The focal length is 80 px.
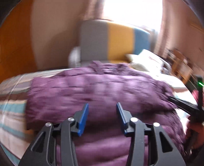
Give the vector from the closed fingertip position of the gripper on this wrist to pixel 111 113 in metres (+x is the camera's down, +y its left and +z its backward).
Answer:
(0.022, -0.020, -0.016)

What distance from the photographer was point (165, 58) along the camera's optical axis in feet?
3.995

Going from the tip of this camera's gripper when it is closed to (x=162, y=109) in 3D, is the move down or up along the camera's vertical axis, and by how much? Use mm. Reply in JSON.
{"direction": "down", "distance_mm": 43}

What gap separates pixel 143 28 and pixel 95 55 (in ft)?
3.781

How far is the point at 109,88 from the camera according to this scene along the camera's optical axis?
0.181 m

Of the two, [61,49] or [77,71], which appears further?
[61,49]

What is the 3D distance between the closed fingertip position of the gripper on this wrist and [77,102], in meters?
0.051

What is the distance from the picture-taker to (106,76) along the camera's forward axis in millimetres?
233

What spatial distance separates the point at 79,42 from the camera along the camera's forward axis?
2.651 feet

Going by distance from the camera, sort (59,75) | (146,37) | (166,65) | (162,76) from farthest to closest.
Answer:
(146,37)
(166,65)
(162,76)
(59,75)

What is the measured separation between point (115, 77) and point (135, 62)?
57.1 centimetres

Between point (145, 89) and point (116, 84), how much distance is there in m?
0.089

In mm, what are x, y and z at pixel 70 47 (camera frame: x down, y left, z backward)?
(-596, 490, -1084)

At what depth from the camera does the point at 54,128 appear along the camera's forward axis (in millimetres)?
61

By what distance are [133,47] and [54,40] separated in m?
1.230

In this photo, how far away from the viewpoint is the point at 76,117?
0.078m

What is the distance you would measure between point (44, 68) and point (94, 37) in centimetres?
111.0

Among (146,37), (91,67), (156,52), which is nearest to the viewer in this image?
(91,67)

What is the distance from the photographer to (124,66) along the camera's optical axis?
0.350m

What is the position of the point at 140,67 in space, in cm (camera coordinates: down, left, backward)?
(-16.6, -36.3, -66.7)

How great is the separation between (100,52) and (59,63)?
31.02 inches

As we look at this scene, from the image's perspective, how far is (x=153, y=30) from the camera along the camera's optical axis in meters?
1.054

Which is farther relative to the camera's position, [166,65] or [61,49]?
[61,49]

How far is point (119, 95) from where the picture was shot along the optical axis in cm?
17.0

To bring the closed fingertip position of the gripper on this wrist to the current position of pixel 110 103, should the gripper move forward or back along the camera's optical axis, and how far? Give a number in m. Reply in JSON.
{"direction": "forward", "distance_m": 0.022}

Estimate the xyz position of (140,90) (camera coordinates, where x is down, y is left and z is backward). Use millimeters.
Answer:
(15, -101, -189)

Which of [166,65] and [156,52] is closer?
[166,65]
